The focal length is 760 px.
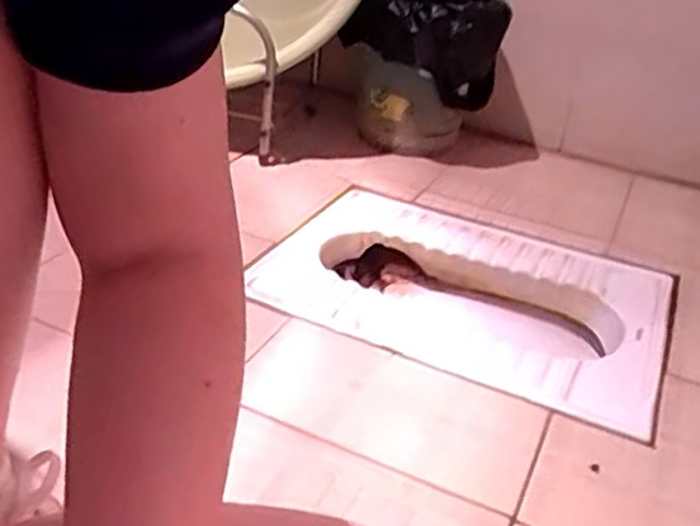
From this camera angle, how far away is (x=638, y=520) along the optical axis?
676 millimetres

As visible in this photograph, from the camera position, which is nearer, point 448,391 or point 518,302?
point 448,391

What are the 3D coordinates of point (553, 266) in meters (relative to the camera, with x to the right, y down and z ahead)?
(0.278, 0.005, 1.037)

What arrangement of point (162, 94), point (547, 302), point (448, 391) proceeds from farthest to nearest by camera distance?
point (547, 302) → point (448, 391) → point (162, 94)

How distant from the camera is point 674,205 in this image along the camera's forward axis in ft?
3.85

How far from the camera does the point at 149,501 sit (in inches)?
12.68

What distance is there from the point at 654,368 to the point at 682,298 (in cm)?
18.2

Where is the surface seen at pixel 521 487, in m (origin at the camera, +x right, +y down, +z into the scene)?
(0.153, 0.200, 0.680)

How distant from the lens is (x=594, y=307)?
0.98 m

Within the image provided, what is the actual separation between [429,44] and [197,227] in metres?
0.89

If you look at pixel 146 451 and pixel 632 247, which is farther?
pixel 632 247

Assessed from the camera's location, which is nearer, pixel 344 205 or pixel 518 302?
pixel 518 302

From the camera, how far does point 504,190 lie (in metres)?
1.22

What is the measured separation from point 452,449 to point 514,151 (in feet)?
2.63

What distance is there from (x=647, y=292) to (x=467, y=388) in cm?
34.2

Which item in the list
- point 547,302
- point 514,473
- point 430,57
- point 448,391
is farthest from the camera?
point 430,57

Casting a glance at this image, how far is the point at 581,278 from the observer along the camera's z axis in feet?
3.33

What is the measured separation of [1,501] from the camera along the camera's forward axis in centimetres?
46.9

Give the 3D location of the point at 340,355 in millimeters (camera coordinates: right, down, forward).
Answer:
(-10, 100, 828)

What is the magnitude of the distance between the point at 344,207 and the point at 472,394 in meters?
0.47

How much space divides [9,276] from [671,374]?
0.73 meters

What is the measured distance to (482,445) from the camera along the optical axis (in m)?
0.73

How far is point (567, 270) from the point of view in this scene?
103.3 cm
